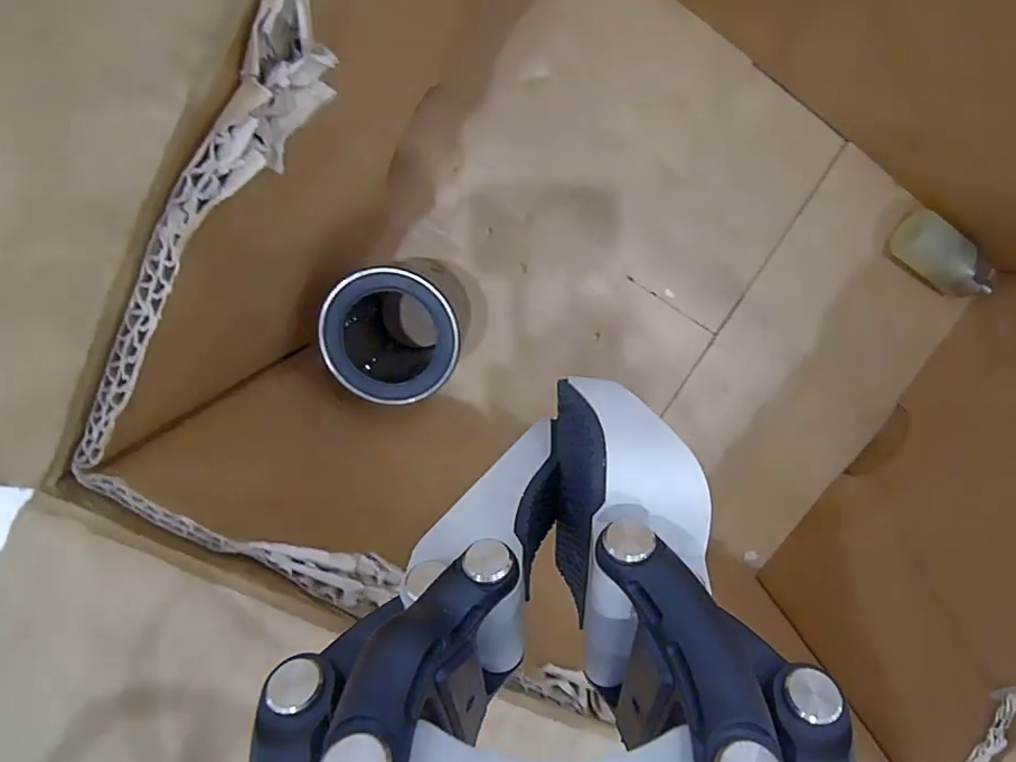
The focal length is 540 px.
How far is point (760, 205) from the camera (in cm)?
26.0
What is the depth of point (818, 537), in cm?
30.1
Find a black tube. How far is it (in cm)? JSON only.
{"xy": [389, 347], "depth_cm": 22.6}
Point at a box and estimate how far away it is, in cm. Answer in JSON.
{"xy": [114, 57], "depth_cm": 8.7}
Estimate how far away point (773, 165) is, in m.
0.25
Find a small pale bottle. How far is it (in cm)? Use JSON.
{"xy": [935, 252], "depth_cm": 25.3}
